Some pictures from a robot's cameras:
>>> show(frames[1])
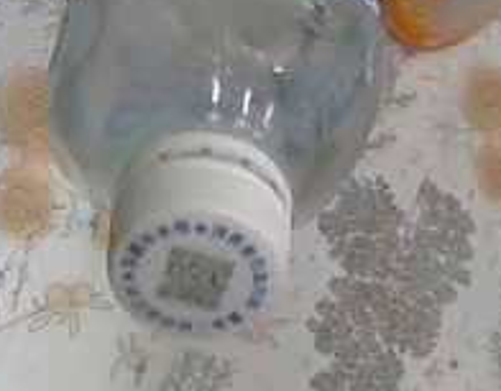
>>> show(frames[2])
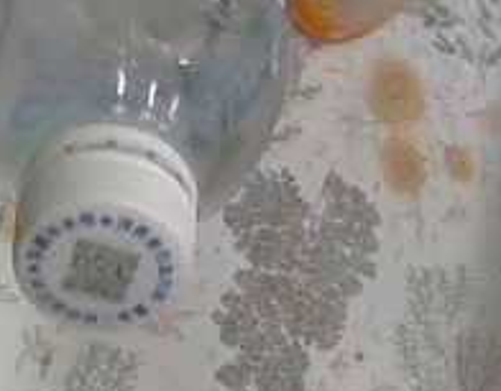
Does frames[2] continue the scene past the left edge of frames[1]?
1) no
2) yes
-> 1
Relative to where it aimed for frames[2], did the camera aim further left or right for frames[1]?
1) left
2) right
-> 1
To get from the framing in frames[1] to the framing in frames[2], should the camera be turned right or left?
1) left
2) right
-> 2
